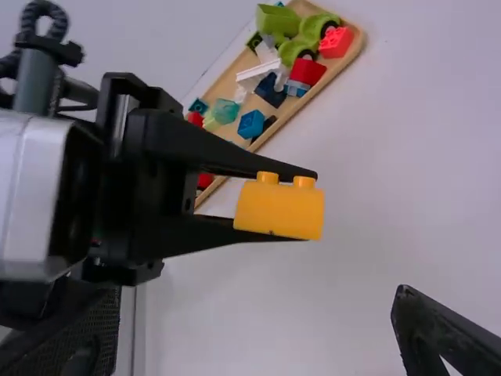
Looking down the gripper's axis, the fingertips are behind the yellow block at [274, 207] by 3.8 cm.
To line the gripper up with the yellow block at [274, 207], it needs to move 0.8 cm right.
